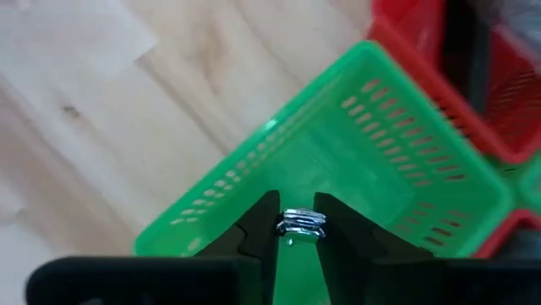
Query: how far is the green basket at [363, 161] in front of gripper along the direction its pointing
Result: 8.0 cm
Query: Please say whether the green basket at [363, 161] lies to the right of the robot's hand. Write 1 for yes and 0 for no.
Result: 1
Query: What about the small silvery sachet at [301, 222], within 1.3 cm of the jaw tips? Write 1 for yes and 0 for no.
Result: 0
